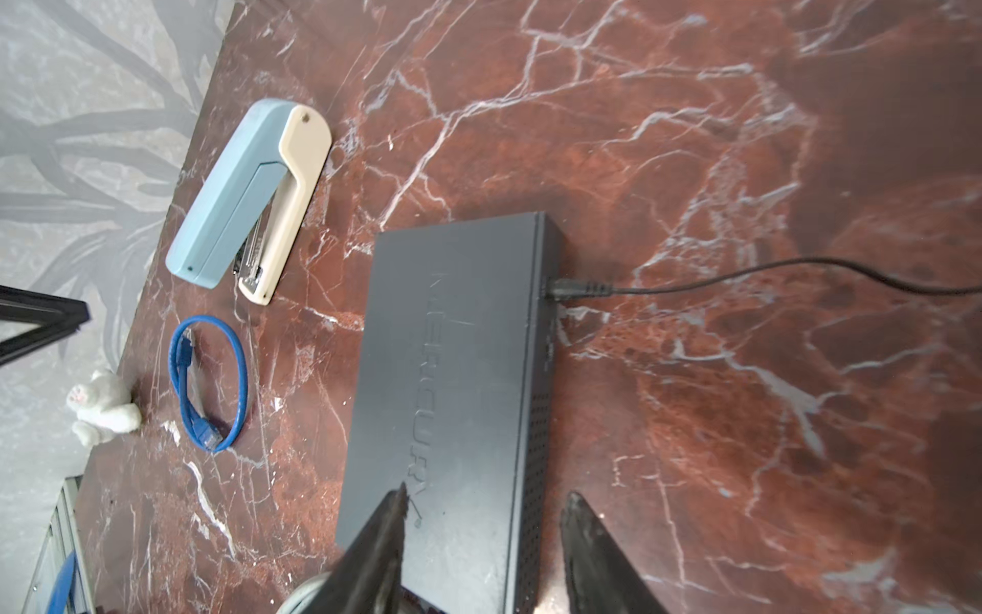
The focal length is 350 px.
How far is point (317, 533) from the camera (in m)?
0.225
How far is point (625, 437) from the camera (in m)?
0.141
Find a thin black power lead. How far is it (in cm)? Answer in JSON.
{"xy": [567, 288], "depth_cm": 14.6}
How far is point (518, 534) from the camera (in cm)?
13.2
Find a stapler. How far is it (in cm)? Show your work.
Location: (247, 212)
Opposite edges: (215, 286), (289, 101)
Span in pixels = sqrt((289 - 215)^2 + (286 - 101)^2) = 199 px
True span: about 14.0 cm
Depth = focal length * true span / span in pixels = 350 * 14.0 / 199 = 24.6 cm
